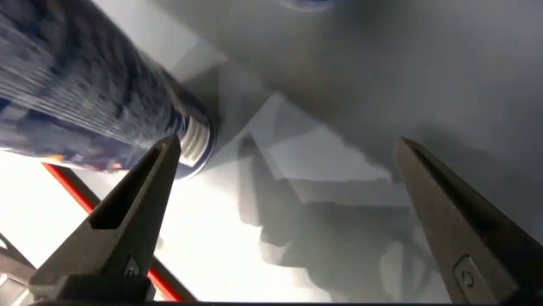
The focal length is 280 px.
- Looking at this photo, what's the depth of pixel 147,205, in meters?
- Pixel 147,205 sits about 0.089 m away.
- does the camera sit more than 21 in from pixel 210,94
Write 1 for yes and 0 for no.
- 0
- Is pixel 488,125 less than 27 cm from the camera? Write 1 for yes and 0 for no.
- 1
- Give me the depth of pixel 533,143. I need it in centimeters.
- It's 18.5 cm away.
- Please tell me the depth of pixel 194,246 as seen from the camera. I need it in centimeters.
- Looks like 19.7 cm.
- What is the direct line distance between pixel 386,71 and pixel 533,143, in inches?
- roughly 4.1 in
